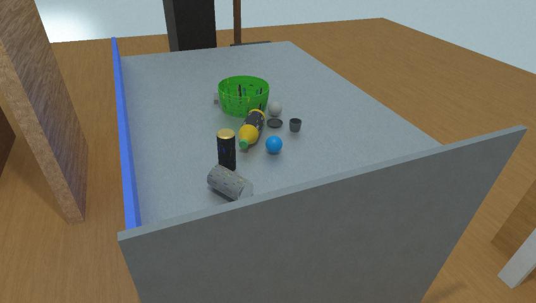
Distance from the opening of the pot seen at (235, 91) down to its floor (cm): 9.4
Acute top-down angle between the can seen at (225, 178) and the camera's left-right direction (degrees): 36
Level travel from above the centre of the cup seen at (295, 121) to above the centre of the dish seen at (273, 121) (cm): 8.1
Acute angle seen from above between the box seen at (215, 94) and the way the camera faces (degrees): 10
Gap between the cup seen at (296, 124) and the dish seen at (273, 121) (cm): 2.9
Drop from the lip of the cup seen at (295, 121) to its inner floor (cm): 3.5
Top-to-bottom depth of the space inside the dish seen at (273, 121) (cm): 0.8
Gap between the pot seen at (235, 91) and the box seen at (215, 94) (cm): 1.5
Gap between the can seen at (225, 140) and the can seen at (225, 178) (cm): 1.8
